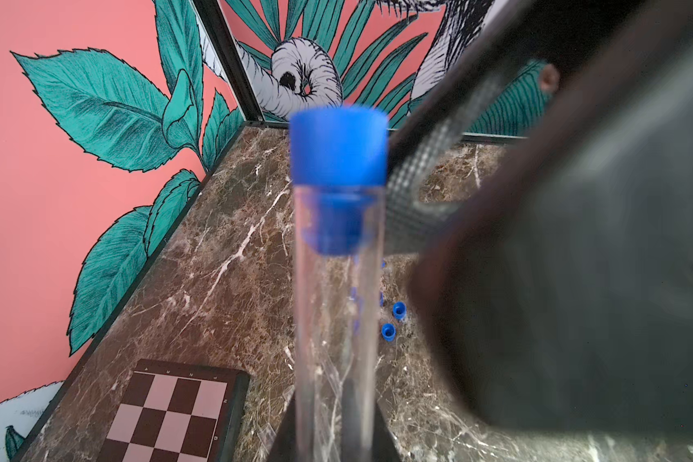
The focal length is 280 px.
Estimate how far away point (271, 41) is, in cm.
54.1
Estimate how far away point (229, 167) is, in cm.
55.8
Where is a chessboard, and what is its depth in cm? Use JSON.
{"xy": [168, 446], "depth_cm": 28.9}
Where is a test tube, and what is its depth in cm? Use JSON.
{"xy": [329, 395], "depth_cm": 6.0}
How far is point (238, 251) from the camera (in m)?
0.443
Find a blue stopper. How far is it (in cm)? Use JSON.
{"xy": [400, 309], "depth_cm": 33.5}
